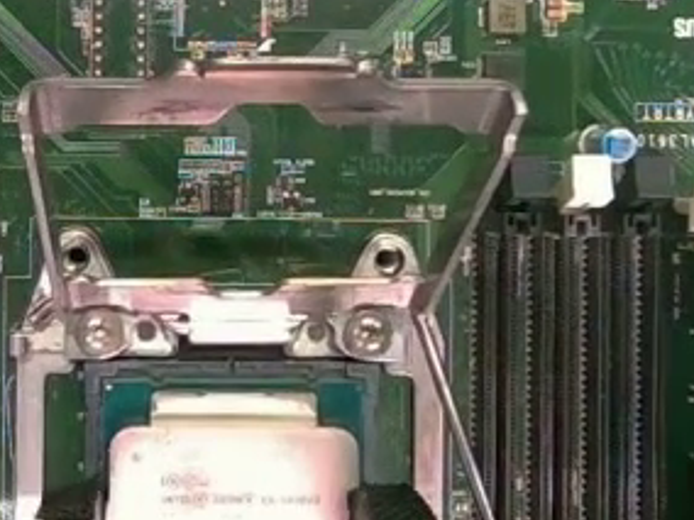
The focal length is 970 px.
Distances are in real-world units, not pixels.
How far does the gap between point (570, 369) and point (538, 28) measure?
0.062 m

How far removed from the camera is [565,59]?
0.183 m

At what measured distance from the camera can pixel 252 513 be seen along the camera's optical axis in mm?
166

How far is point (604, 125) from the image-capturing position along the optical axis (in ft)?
0.610

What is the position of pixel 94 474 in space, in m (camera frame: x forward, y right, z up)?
(0.169, -0.044, -0.038)

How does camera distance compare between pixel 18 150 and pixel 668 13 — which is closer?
pixel 18 150

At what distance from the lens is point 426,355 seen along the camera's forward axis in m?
0.181

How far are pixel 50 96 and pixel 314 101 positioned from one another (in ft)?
0.156

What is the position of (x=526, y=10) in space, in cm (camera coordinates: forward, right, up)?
(18.1, 3.3, 4.6)

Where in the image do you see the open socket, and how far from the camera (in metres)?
(228, 396), 0.168 metres

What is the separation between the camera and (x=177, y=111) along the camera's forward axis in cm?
17.0

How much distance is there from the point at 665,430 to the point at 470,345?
0.120 feet

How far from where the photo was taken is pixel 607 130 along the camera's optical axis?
0.604 feet

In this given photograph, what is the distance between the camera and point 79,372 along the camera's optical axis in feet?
0.556

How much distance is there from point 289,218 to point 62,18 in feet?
0.179

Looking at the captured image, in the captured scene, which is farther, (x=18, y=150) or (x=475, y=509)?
(x=475, y=509)

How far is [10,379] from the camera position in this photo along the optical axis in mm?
167
